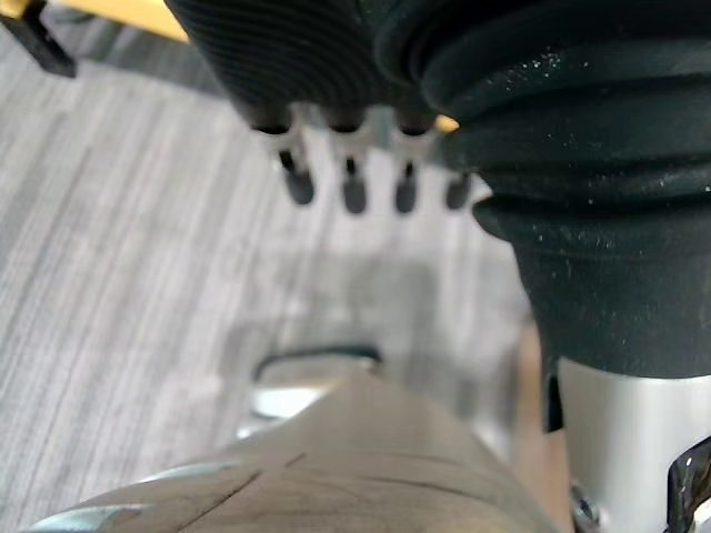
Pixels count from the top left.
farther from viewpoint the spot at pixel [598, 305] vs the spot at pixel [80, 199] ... the spot at pixel [80, 199]
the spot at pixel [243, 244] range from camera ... 0.511 meters
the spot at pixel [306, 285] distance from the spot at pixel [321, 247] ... 0.067 meters
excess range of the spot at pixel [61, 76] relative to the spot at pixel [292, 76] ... 0.426 meters
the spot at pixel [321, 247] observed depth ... 0.534 meters
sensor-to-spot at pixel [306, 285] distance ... 0.517 meters
